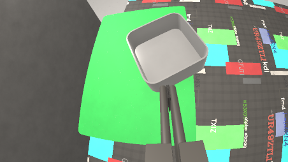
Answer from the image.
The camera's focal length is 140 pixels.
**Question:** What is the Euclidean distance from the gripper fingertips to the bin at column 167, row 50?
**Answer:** 11.3 inches.

